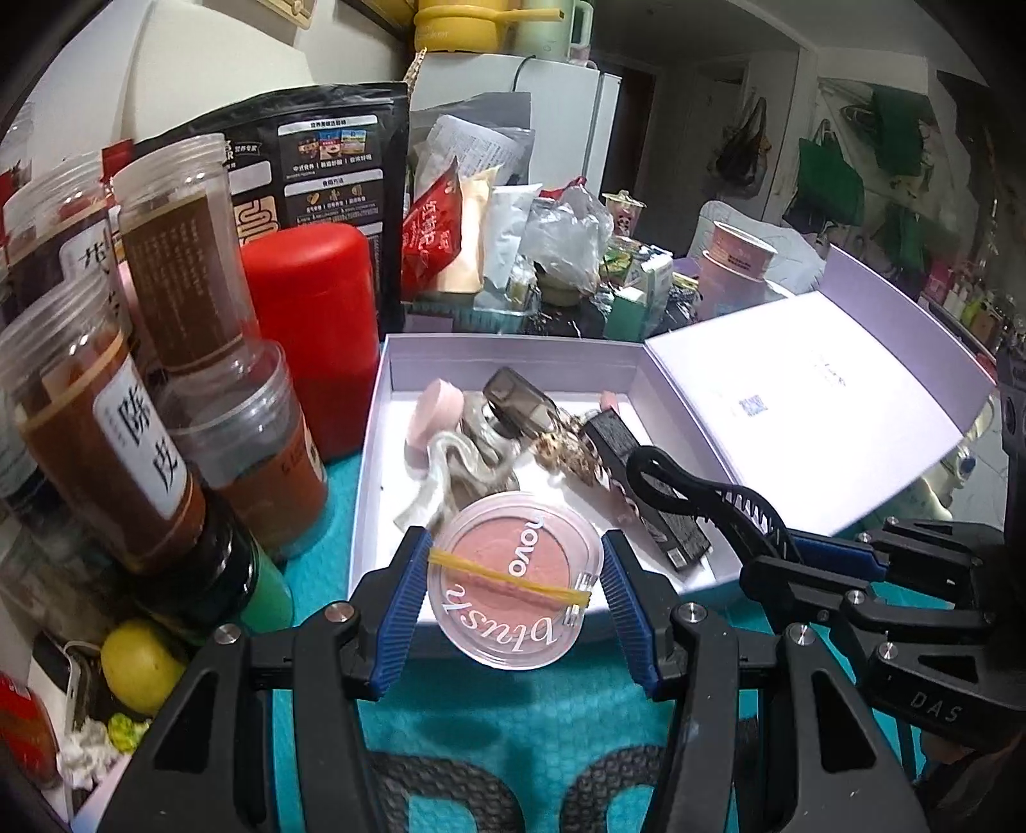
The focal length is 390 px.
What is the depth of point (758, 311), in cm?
30.7
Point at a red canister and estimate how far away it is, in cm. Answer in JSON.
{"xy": [315, 334], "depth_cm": 20.3}
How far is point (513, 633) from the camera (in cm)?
10.2
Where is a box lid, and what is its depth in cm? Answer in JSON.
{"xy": [808, 398], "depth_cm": 22.9}
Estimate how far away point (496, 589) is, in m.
0.107
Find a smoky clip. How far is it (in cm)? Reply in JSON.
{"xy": [517, 401], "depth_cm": 27.7}
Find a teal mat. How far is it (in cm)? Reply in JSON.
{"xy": [513, 731], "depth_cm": 15.4}
